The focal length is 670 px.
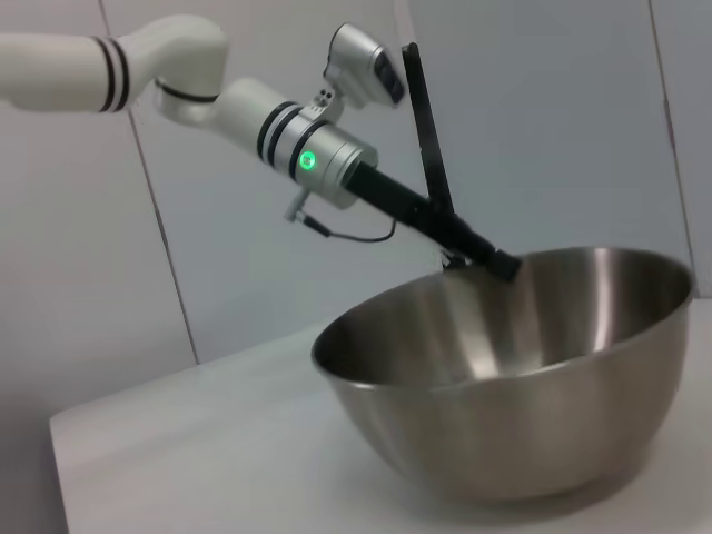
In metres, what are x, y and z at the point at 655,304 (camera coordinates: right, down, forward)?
(0.179, 0.022, 0.417)

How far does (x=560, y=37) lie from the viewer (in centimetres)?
75.6

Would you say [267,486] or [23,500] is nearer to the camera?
[267,486]

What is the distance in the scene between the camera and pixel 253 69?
0.956m

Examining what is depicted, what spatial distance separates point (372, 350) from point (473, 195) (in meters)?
0.580

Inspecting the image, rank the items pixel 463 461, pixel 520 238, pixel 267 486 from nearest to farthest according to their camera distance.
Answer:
1. pixel 463 461
2. pixel 267 486
3. pixel 520 238

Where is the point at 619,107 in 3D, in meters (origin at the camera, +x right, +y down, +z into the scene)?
(0.266, -0.168, 0.709)

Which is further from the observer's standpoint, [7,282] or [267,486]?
[7,282]

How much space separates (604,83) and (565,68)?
0.195 ft

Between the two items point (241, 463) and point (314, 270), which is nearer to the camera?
point (241, 463)

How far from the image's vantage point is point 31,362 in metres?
0.805

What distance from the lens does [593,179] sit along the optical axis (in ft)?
2.532

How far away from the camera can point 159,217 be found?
882mm

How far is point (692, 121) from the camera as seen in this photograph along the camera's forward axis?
639mm

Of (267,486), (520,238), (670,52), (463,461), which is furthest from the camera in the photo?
(520,238)

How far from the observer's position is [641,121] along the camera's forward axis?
2.260 ft

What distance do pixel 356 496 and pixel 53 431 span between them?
0.447 m

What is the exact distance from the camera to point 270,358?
0.842 m

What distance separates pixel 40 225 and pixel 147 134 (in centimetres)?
17.4

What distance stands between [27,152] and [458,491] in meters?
0.682

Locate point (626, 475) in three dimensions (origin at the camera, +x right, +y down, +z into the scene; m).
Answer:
(0.147, 0.116, 0.380)

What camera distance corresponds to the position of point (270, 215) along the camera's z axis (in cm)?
96.6

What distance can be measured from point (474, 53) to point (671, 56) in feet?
1.039
